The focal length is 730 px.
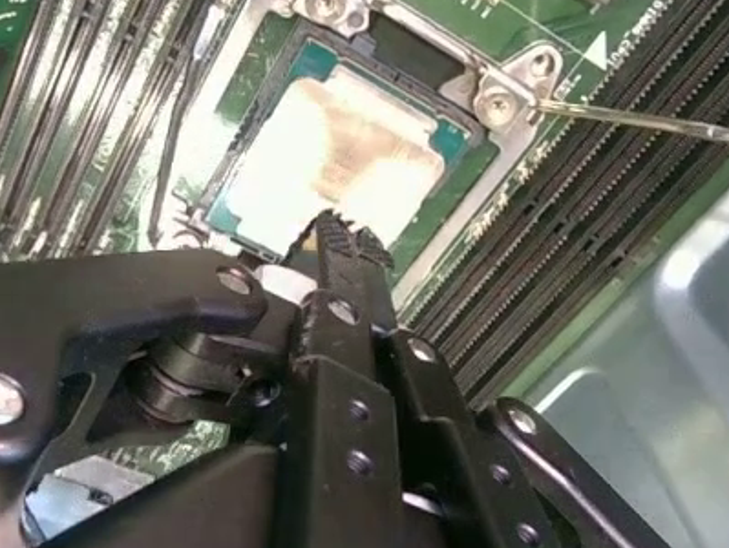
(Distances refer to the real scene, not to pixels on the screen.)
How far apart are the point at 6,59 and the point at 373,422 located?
0.119 metres

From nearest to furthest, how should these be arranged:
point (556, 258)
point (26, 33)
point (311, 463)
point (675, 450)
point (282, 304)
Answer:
point (311, 463) → point (282, 304) → point (26, 33) → point (675, 450) → point (556, 258)

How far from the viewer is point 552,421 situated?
0.710 ft

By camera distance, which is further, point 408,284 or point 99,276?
point 408,284

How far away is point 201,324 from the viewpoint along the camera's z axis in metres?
0.101

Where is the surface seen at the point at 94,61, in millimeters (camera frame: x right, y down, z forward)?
(-62, -49, 162)

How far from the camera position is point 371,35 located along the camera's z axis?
16.6 centimetres

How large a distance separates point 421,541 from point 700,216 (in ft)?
0.482

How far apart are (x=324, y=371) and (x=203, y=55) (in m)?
0.099

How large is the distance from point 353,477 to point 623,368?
0.143m

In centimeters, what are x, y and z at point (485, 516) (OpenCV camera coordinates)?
(1.4, 2.8, 8.5)

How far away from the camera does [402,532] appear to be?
75mm

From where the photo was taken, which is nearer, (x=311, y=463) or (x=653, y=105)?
(x=311, y=463)

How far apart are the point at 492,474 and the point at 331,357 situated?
0.090 ft

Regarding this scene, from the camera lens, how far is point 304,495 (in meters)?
0.072

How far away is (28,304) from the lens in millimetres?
80

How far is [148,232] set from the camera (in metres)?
0.182

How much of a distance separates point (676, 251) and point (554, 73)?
2.49 inches

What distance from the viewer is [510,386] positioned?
224 millimetres

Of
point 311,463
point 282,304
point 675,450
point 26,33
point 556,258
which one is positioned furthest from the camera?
point 556,258

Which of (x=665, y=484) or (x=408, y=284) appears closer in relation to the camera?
(x=665, y=484)

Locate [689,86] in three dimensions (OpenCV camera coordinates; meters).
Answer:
(0.075, -0.043, 0.177)

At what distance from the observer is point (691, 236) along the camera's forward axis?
202 millimetres
